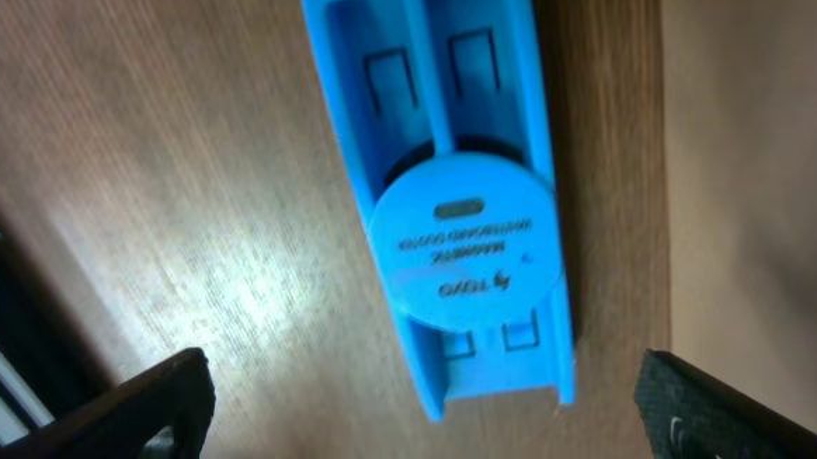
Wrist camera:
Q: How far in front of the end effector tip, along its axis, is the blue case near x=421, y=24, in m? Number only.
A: 0.045
